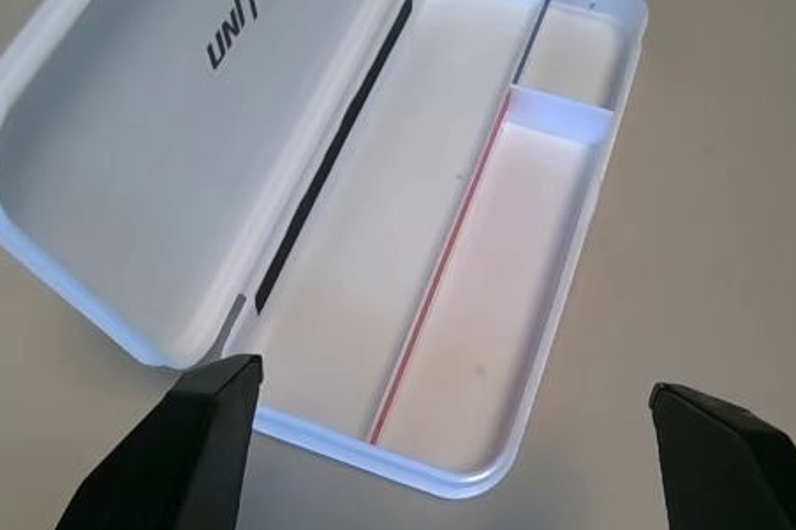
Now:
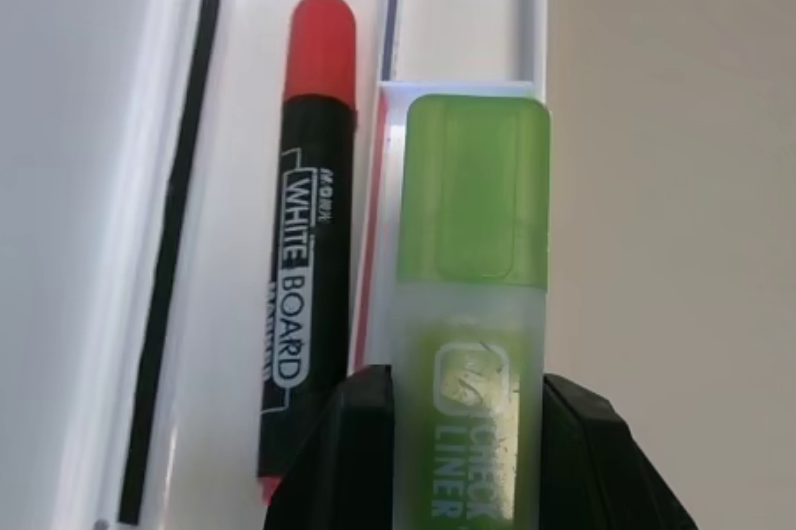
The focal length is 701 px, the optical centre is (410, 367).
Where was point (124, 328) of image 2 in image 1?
[294, 180]
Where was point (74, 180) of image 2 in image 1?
[298, 74]
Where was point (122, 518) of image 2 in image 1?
[254, 301]
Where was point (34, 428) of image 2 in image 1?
[228, 211]
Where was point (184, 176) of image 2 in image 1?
[358, 106]
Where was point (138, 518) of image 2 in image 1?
[263, 307]
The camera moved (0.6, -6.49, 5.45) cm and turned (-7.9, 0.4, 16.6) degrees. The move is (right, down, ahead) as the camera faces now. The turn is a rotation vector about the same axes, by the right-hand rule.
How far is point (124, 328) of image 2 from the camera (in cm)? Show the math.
Match in image 1: (294, 180)
Lens distortion: small
With the camera's turn undone = (294, 180) rotated by (7.9, -0.4, -16.6) degrees = (219, 117)
Parallax in y = 117 - 328 = -211 px
Pixels from centre = 117 - 367 = -250 px
Depth = (focal length · move down - pixels from centre · move ahead) / parallax = (701 · (-6.49) - (-250) · 5.45) / (-211) = (-4549.49 - (-1362.5)) / (-211) = -3186.99 / (-211) = 15.1 cm
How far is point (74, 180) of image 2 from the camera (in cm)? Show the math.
Match in image 1: (298, 74)
Lens distortion: small
With the camera's turn undone = (298, 74) rotated by (7.9, -0.4, -16.6) degrees = (186, 3)
Parallax in y = 3 - 180 = -177 px
Pixels from centre = 3 - 367 = -364 px
Depth = (focal length · move down - pixels from centre · move ahead) / parallax = (701 · (-6.49) - (-364) · 5.45) / (-177) = (-4549.49 - (-1983.8)) / (-177) = -2565.69 / (-177) = 14.5 cm
